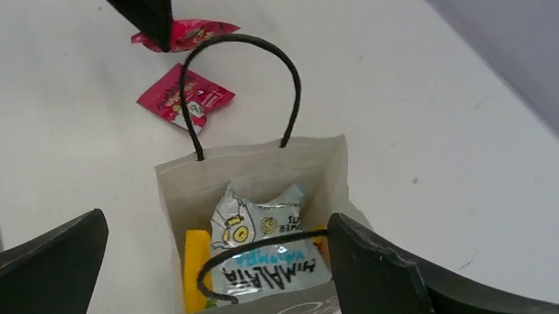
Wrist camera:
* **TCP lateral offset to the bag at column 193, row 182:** left by 0.9 inches
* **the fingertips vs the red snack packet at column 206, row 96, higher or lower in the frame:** lower
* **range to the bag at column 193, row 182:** 11.0 inches
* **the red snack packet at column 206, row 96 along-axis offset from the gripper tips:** 13.6 inches
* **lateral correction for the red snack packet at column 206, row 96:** left
